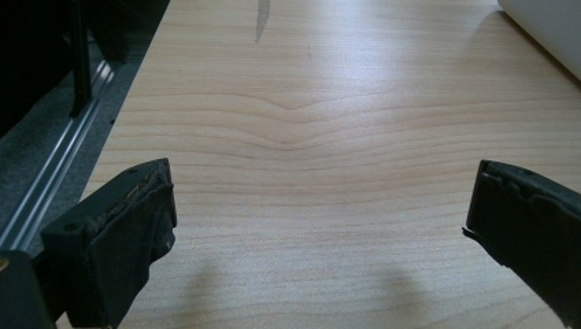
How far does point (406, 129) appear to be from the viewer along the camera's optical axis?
6.13 inches

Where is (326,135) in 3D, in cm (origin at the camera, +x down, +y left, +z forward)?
(-1.5, -1.9, 15.0)

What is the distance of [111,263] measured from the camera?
0.06m

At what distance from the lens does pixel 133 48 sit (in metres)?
1.16

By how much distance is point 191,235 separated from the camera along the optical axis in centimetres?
11.5

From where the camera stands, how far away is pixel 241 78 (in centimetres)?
17.4

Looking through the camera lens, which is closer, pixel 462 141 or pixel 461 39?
pixel 462 141

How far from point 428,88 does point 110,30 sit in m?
1.18

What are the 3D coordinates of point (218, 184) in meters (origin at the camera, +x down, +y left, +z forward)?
(0.009, 0.031, 0.129)

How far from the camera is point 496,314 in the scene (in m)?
0.10

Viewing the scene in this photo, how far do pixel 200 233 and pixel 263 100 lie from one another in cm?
8.1

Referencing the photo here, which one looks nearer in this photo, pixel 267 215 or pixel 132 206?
pixel 132 206

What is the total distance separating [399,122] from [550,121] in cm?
8.8

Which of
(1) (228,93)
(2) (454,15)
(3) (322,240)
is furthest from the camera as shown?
(2) (454,15)

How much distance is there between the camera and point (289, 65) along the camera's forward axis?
0.18m

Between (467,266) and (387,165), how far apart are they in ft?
0.17

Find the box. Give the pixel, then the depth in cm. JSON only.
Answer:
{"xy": [544, 30], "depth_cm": 20.3}

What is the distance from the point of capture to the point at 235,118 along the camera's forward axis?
15.4 cm
